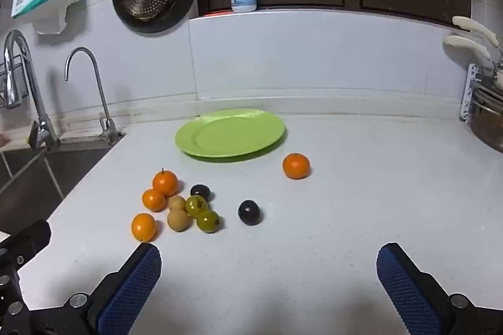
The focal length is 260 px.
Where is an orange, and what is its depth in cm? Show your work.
Position in the image: (297, 166)
Opposite edges: (282, 166), (310, 166)
Size in pixels = 310 - 282 = 28 px
Actual size ≈ 4.0 cm
Distance from the camera = focal length × actual size / size in pixels = 260 × 4.0 / 28 = 37.1 cm
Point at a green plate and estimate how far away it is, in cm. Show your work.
Position in the image: (226, 133)
Opposite edges: (175, 140), (284, 126)
Size in pixels = √((284 - 175)² + (140 - 126)²) = 110 px
Actual size ≈ 21.5 cm
Distance from the camera = focal length × actual size / size in pixels = 260 × 21.5 / 110 = 50.8 cm
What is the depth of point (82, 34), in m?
0.52
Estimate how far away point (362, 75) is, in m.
0.57
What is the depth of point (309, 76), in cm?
58.0
